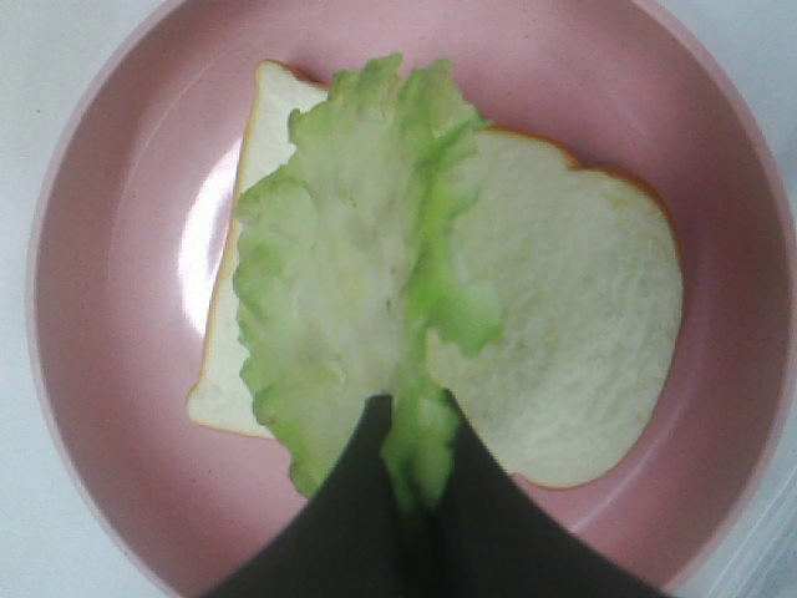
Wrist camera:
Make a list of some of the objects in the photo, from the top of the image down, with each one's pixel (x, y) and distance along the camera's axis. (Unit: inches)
- pink bowl: [135, 209]; 7.4 in
- white bread slice: [584, 265]; 6.6 in

